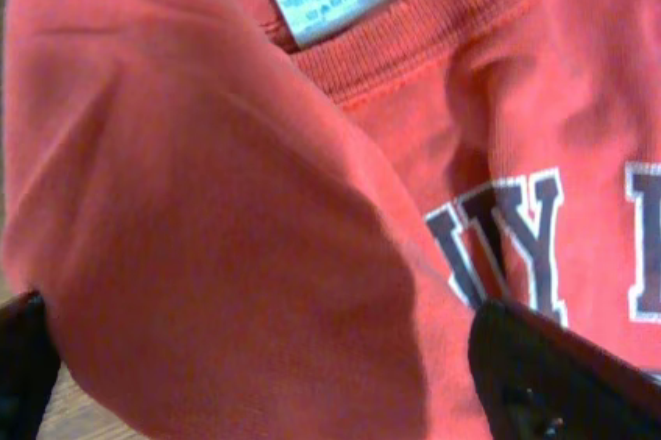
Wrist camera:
**Question:** How far should the hand move laterally to line up with the cloth at (276, 200)? Measure in cm. Reply in plain English.
**Answer:** 0.3 cm right, roughly.

**Question:** How far does the arm still need to advance before the fingertips are even with the cloth at (276, 200)? Measure in cm. Reply in plain English.
**Answer:** 2.0 cm in the pointing direction.

**Question:** How far should the fingers shift up or down, in the wrist frame, to be in line with the cloth at (276, 200)? Measure in cm. Reply in plain English.
**Answer:** Should be 2.3 cm up.

